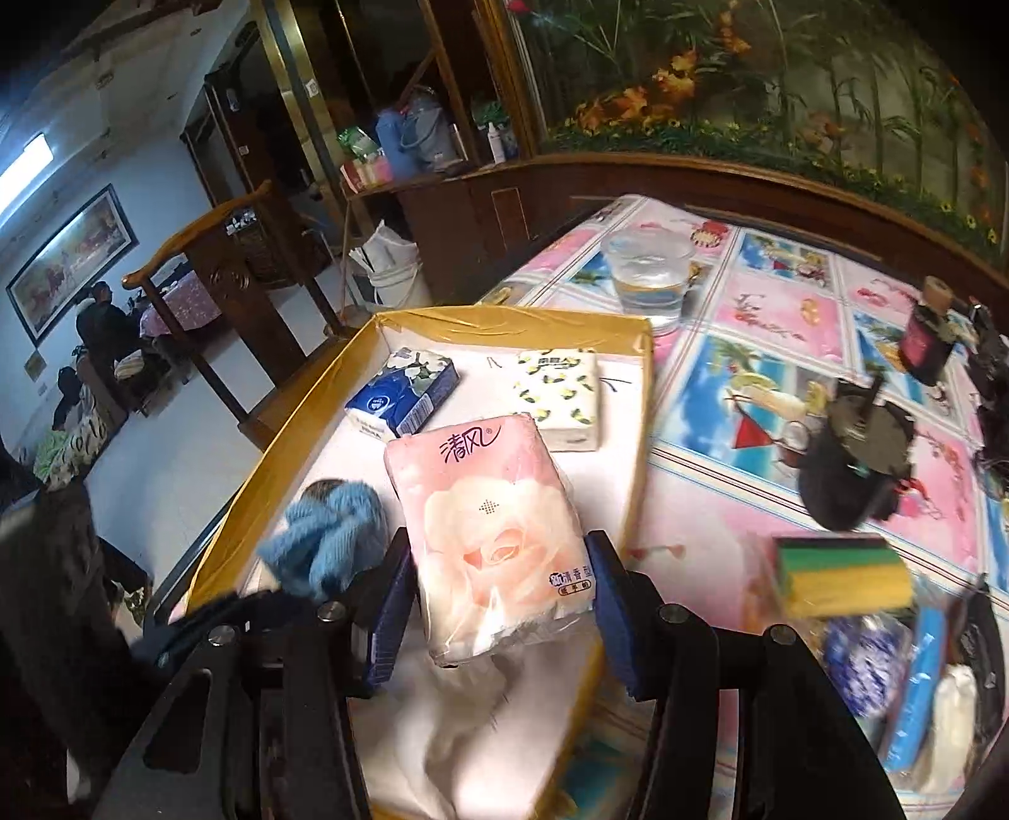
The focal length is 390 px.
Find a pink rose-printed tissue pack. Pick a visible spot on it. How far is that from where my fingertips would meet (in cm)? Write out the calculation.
Where the fingertips would meet: pixel (501, 542), depth ~ 12.9 cm
Pink rose-printed tissue pack: pixel (492, 522), depth ~ 11.3 cm
Ahead = object depth - fingertip depth = 11.3 - 12.9 = -1.6 cm
Right of the fingertips ~ -0.3 cm
Down from the fingertips ~ -1.1 cm
Distance = sqrt(ahead**2 + right**2 + down**2) = sqrt((-1.6)**2 + (-0.3)**2 + (-1.1)**2) = 2.0 cm
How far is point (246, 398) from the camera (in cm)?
206.6
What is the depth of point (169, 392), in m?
2.675
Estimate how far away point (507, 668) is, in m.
0.165
